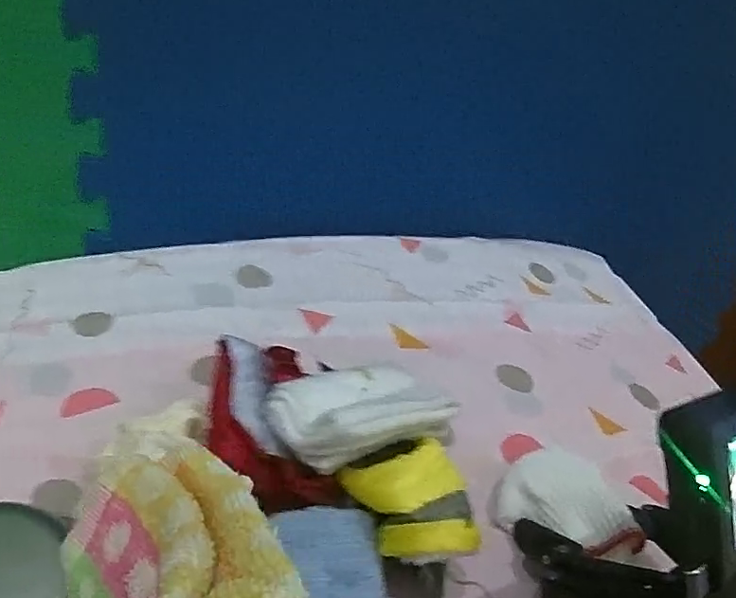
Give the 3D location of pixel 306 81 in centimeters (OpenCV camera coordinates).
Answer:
(-4.2, -18.9, 47.9)

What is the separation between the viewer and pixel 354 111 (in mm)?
510

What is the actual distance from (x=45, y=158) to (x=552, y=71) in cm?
49.1

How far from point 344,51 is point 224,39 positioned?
102 millimetres

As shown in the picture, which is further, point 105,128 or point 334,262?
point 334,262

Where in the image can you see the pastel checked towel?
[191, 557]

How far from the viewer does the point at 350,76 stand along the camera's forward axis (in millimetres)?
492

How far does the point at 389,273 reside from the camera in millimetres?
527

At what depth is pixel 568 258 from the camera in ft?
2.159

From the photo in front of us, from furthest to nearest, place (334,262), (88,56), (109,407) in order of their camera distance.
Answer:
(334,262), (88,56), (109,407)

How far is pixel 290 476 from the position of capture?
27.0 centimetres

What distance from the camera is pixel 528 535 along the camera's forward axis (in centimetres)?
29.5

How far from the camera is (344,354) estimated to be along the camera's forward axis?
41.7cm

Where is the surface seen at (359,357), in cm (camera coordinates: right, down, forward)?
(-0.6, 4.2, 41.8)

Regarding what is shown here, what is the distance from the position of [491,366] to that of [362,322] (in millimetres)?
105

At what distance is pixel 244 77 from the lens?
0.456 meters

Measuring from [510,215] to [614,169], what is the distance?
16.4 centimetres

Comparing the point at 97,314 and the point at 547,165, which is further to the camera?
the point at 547,165
